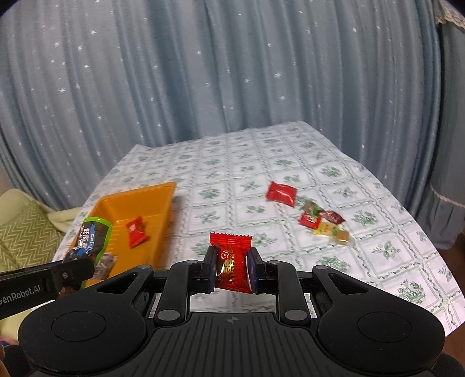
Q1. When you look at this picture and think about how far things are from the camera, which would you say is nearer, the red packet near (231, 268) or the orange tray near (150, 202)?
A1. the red packet

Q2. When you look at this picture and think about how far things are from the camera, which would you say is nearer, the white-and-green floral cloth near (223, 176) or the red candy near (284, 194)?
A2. the red candy

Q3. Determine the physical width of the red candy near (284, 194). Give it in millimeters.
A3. 38 millimeters

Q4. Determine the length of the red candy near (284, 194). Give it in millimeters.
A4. 59 millimeters

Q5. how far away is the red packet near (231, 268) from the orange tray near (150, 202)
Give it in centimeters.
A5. 40.2 centimeters

